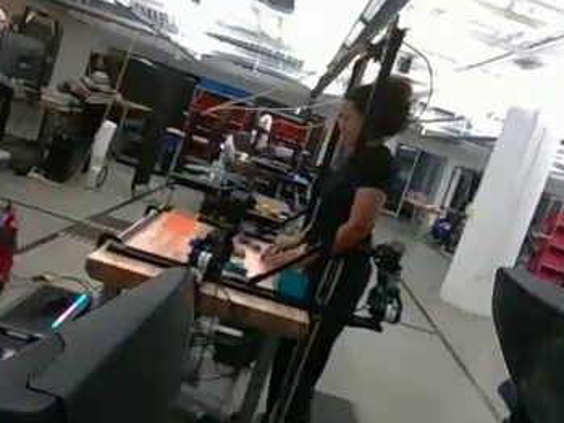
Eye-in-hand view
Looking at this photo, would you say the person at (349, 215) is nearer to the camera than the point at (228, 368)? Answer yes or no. Yes
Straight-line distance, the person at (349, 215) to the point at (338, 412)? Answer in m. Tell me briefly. approx 1.53 m
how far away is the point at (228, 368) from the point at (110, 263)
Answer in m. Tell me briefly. approx 1.32 m
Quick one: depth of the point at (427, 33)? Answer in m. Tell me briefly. Somewhere near 4.85 m.
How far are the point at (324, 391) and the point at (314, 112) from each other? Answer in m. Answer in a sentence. That's roughly 2.96 m.
